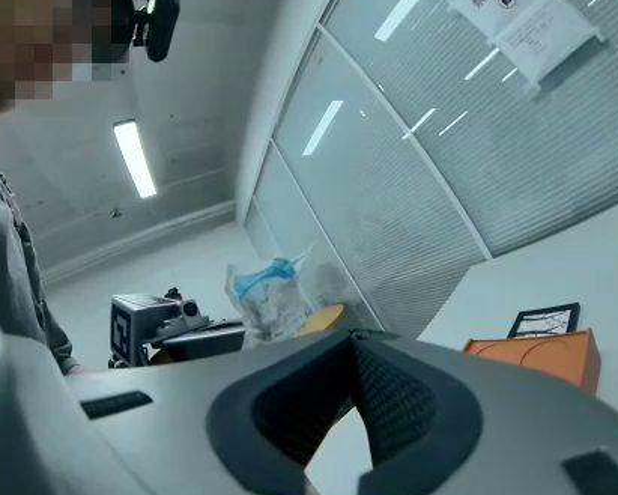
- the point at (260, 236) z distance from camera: 11 feet
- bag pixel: (262, 295)
